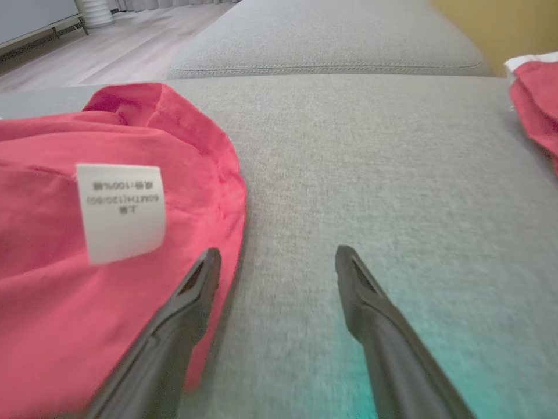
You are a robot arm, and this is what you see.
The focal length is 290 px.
Query: Range to the white label at (121, 212)? Write numbers in words.
Result: Nine centimetres.
Query: How much extra distance from the camera does the point at (322, 182) have compared with the point at (349, 340)? Write numbers in words.
Result: Six centimetres.
Query: I'd like to know which is nearer the camera: the point at (101, 169) or the point at (168, 344).
Result: The point at (168, 344).
Query: Which of these is closer to the viewer: the point at (25, 35) or the point at (214, 87)?
Result: The point at (214, 87).
Query: Work out how far the point at (150, 125) is from the camera's viewpoint. Write numbers in words.
Result: Eighteen centimetres.
Query: How far would I have to move to get from the point at (168, 344) to the white label at (121, 212) in a straight line? Write numbers in words.
Result: Five centimetres.
